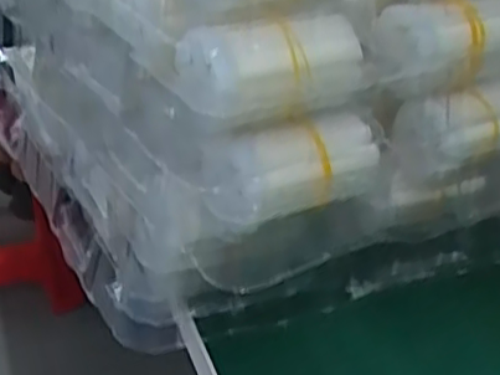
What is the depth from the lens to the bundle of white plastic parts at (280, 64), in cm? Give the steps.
Opposite edges: (174, 82), (363, 59)
Actual span across the view ≈ 7.1 cm
Apparent span = √((363 - 174)² + (82 - 59)²) = 190 px
Focal length ≈ 770 px
Distance = focal length · actual span / apparent span = 770 · 7.1 / 190 = 28.8 cm
